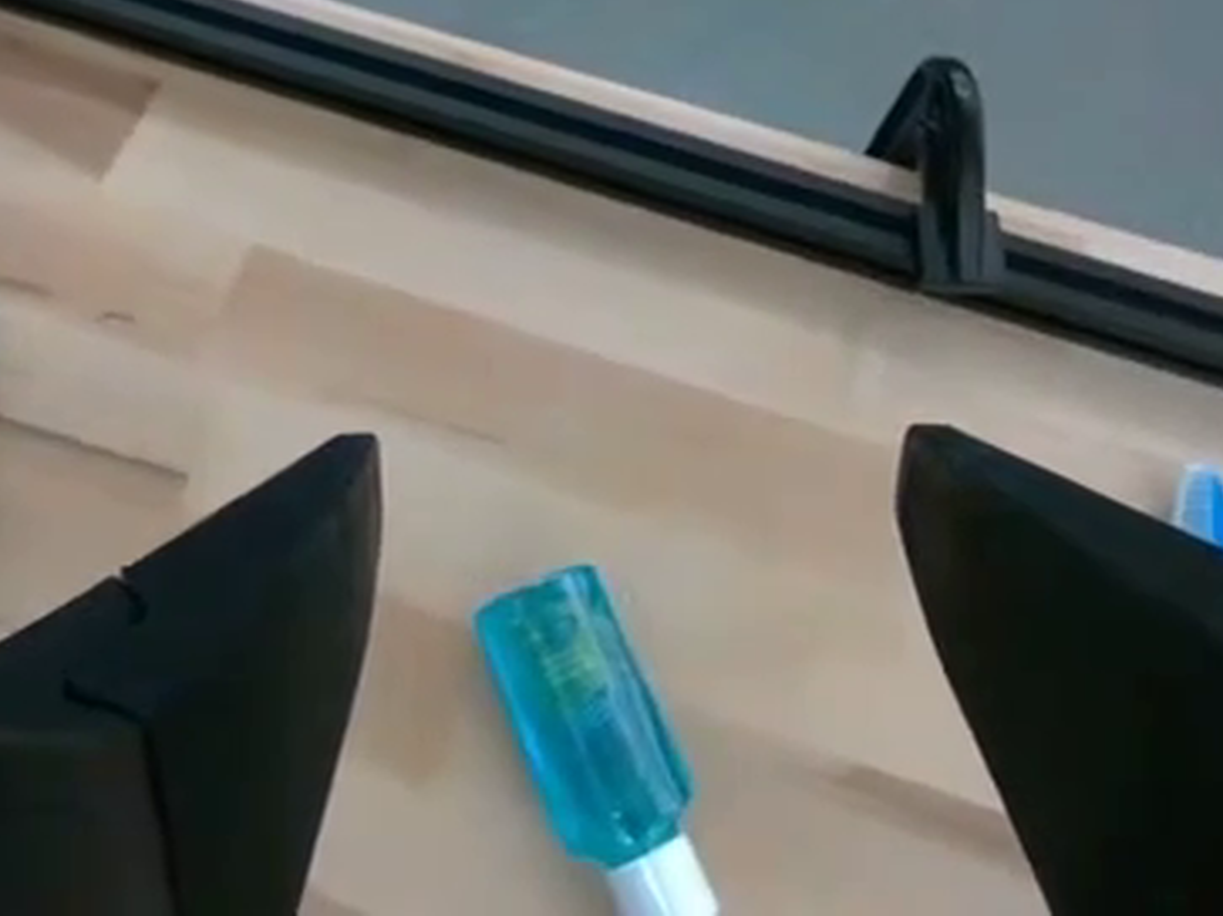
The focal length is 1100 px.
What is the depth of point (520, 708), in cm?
28.2
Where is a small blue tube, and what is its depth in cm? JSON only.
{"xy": [591, 708], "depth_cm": 27.7}
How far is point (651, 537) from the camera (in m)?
0.315
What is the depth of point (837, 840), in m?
0.285
